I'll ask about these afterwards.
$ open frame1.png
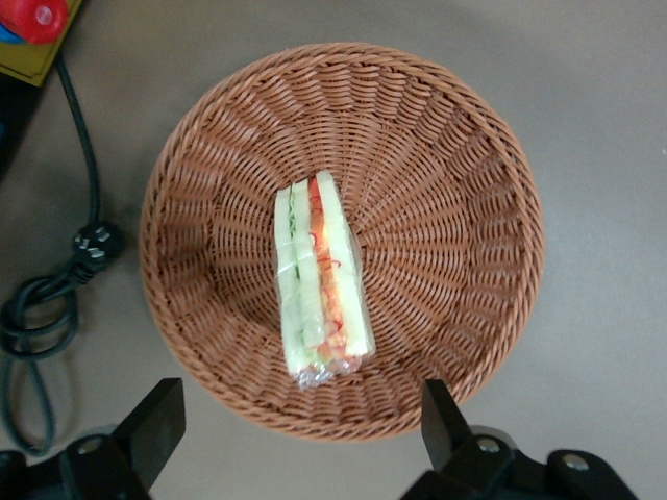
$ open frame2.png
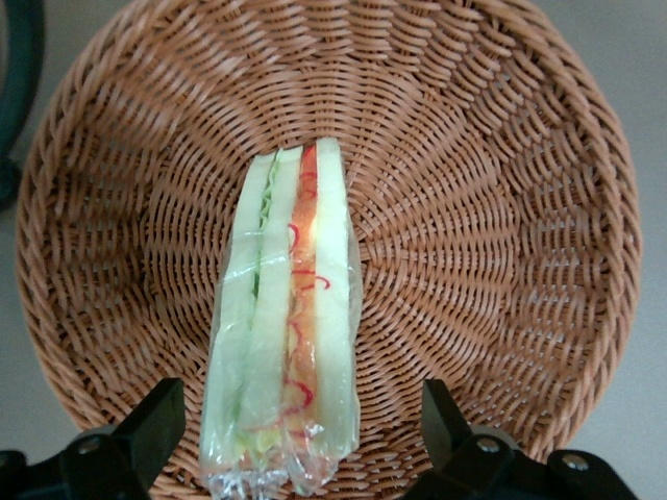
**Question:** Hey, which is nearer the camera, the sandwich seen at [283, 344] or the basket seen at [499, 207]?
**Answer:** sandwich

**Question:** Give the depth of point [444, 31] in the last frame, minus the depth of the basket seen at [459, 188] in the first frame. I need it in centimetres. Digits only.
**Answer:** -13.0

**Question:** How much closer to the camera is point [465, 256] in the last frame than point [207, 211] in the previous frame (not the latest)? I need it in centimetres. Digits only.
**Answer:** 10.2

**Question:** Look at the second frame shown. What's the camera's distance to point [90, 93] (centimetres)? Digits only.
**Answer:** 18.1

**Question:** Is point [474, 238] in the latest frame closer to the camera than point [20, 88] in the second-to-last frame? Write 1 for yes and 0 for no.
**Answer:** 1

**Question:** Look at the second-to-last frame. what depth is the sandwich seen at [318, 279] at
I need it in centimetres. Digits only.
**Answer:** 25.2

